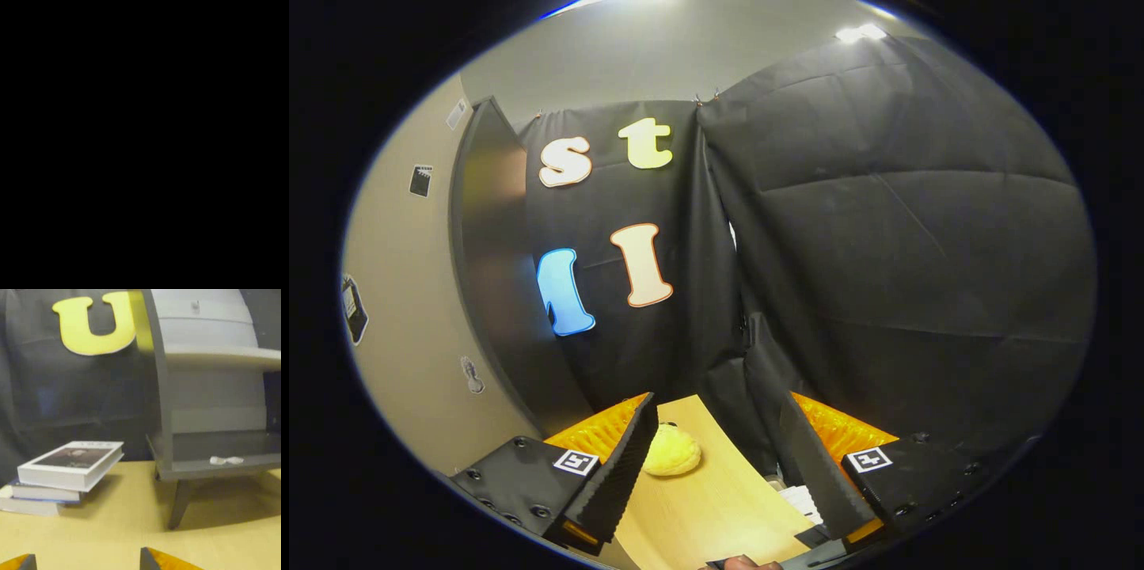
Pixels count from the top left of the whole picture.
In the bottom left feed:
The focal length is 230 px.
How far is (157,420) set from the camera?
376 millimetres

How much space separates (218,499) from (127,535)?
0.811ft

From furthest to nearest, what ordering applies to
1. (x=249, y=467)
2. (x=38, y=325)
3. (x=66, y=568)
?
(x=38, y=325) → (x=249, y=467) → (x=66, y=568)

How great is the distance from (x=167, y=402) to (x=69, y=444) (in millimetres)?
403

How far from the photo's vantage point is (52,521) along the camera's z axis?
41.7cm

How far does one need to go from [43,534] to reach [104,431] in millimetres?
517

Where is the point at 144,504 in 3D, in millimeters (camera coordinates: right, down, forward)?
(15, 193, 502)

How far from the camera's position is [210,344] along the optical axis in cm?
61.5

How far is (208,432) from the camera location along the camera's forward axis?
0.612 meters

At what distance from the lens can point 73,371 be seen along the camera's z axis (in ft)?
2.611

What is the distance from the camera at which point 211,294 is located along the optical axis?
596mm

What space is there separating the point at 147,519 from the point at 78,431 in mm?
500

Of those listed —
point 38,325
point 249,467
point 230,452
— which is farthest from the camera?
point 38,325

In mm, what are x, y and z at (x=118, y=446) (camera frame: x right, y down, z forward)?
(-58, 52, 596)

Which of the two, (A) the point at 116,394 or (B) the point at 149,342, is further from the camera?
(A) the point at 116,394

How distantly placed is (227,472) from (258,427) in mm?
372

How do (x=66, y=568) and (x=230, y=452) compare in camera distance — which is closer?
(x=66, y=568)

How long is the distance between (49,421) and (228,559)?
764 mm

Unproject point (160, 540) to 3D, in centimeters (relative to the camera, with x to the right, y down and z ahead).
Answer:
(4.5, 21.9, 36.1)

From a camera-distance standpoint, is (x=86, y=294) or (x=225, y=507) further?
(x=86, y=294)

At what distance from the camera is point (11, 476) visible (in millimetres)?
823

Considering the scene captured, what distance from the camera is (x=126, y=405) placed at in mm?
823

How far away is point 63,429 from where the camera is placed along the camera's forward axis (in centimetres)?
81.7
